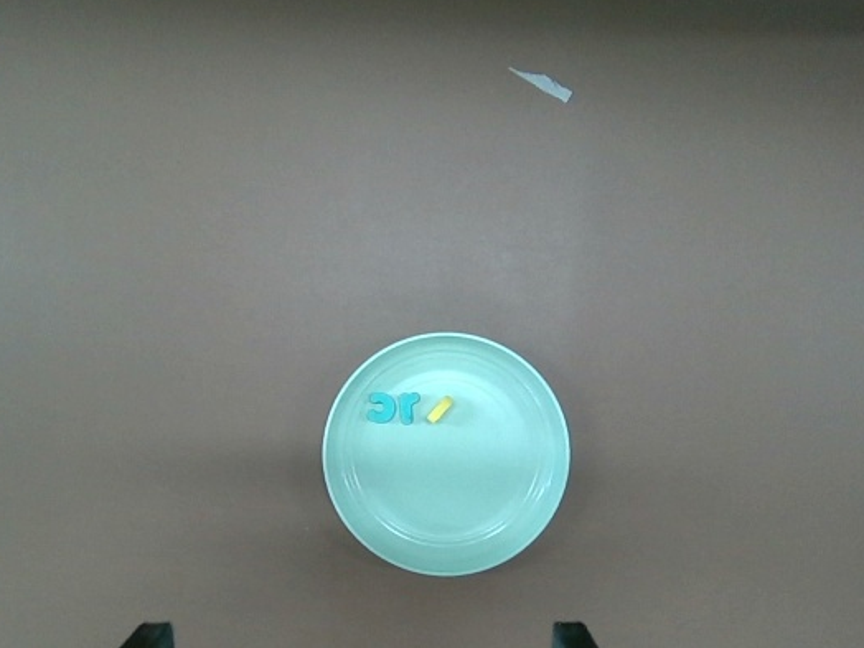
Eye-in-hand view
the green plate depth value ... 0.533 metres.
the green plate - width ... 0.197 metres.
